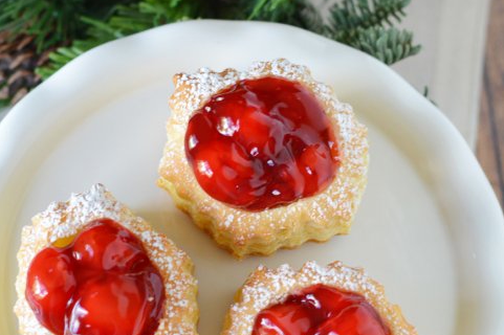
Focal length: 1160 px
How much greater is the camera distance to the spot at <500, 6> than to the spot at <341, 156>? Use a full sentence. Answer: Along the viewing axis, the spot at <500, 6> lies beyond the spot at <341, 156> by 13.0 cm.
Tell me the distance from the viewpoint to the puff pastry tart seen at <107, 297>. Use a full sentence. Answer: The puff pastry tart seen at <107, 297> sits 43.1 cm from the camera.
What's the depth of the spot at <473, 30> in this frame? Use a full sentence. Answer: From the look of it, the spot at <473, 30> is 57.8 cm from the camera.
